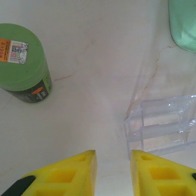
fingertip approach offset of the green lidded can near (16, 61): 5.2 cm
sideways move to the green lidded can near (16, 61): left 7.4 cm
